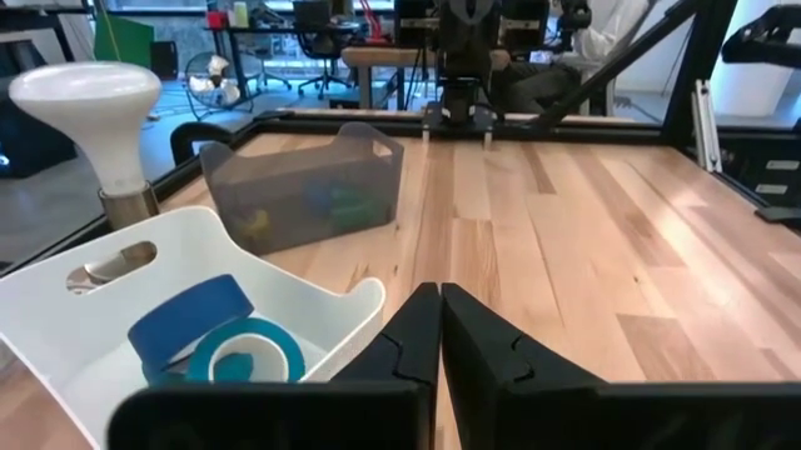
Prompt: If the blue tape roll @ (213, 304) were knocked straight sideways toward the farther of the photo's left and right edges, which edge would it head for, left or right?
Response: Right

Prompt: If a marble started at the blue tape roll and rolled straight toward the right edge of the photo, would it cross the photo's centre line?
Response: Yes

